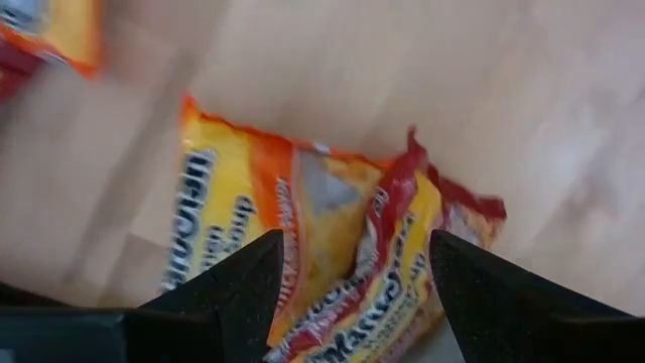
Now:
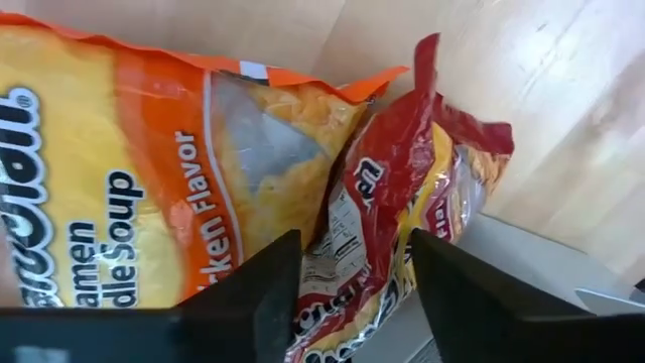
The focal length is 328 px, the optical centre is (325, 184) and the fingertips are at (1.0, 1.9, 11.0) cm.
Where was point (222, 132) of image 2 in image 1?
[301, 180]
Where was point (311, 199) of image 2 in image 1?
[353, 233]
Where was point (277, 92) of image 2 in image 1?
[335, 161]
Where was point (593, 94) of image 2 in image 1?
[567, 183]
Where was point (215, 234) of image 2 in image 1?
[290, 244]
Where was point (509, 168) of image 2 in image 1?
[506, 232]
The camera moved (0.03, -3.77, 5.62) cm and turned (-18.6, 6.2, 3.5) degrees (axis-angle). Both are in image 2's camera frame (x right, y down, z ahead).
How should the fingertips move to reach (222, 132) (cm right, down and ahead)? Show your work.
Match in image 1: (301, 180)
Lens distortion: small
Without the rotation = (301, 180) rotated by (18.6, -6.2, -3.5) degrees = (258, 71)
Disparity in y = 71 − 132 = -61 px
Pixels from centre = 71 − 184 = -113 px
Depth = (focal length × move down − pixels from centre × move ahead) ÷ disparity = (328 × (-3.77) − (-113) × 5.62) ÷ (-61) = (-1236.56 − (-635.06)) ÷ (-61) = -601.5 ÷ (-61) = 9.9 cm
Right of the camera = (x − centre x) × depth ÷ focal length = (222 − 325) × 9.9 ÷ 328 = -3.1 cm
Down from the camera = (y − centre y) × depth ÷ focal length = (132 − 184) × 9.9 ÷ 328 = -1.6 cm
From the fingertips = (right, down, depth) − fingertips = (-3.1, -1.6, 9.9) − (1.0, 1.9, 11.0) = (-4.1, -3.5, -1.1) cm
Would closing now pinch that exact spot? no
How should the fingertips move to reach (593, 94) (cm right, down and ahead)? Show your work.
Match in image 1: (567, 183)
Lens distortion: small
Without the rotation = (567, 183) rotated by (18.6, -6.2, -3.5) degrees = (525, 63)
Disparity in x = 525 − 593 = -68 px
Pixels from centre = 525 − 325 = 200 px
Depth = (focal length × move right − pixels from centre × move ahead) ÷ disparity = (328 × 0.03 − 200 × 5.62) ÷ (-68) = (9.84 − 1124) ÷ (-68) = -1114.16 ÷ (-68) = 16.4 cm
Right of the camera ≈ 13.6 cm
Down from the camera ≈ -4.6 cm
From the fingertips = (right, down, depth) − fingertips = (13.6, -4.6, 16.4) − (1.0, 1.9, 11.0) = (12.6, -6.5, 5.4) cm
Would closing now pinch that exact spot? no
